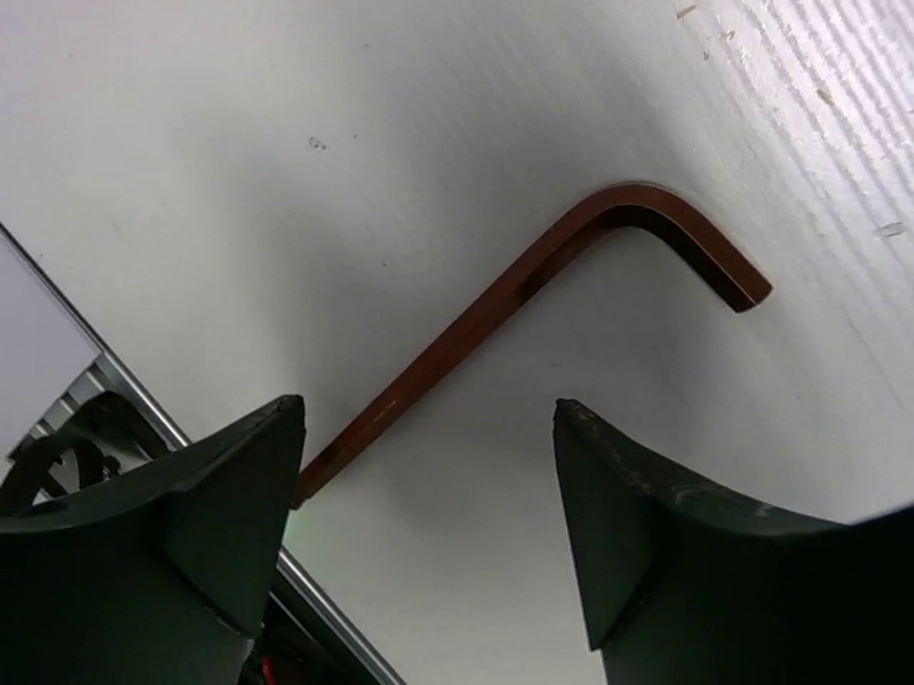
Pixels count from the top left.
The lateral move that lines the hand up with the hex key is 5.1 cm to the right.
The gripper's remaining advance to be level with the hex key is 3.0 cm.
